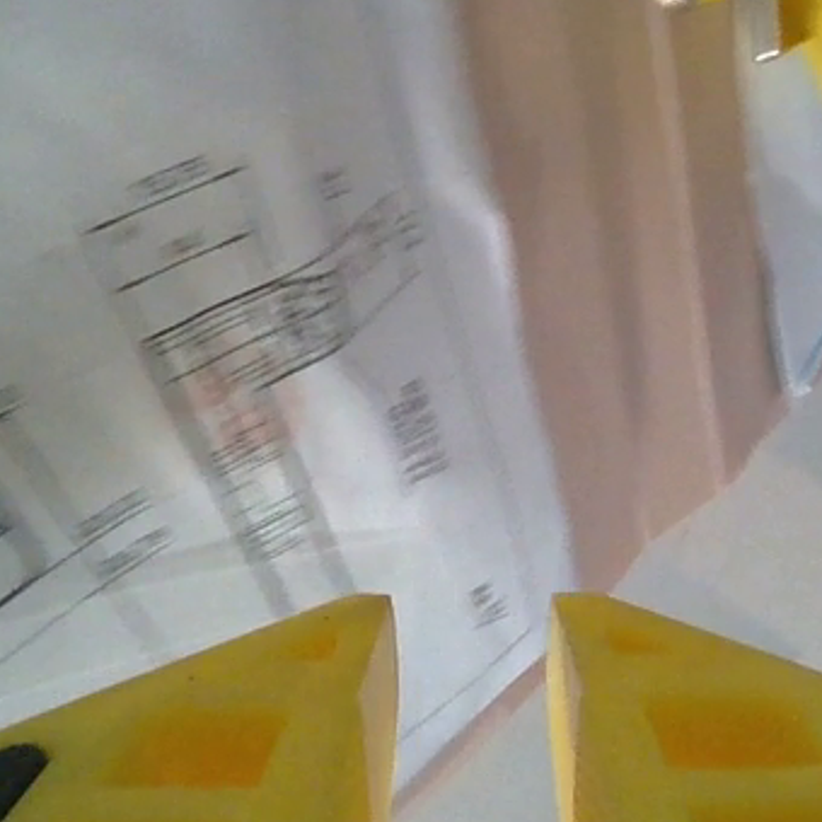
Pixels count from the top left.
Q: How much reach is still needed along the approach axis to get level with the printed sheet at pixel (47, 192)?
A: 1.3 centimeters
Q: How far ahead of your fingertips is the open folder at pixel (564, 264), counting only the way the gripper faces?
A: 6.1 centimeters
Q: left or right to line up w/ the open folder at pixel (564, 264)?
A: Right
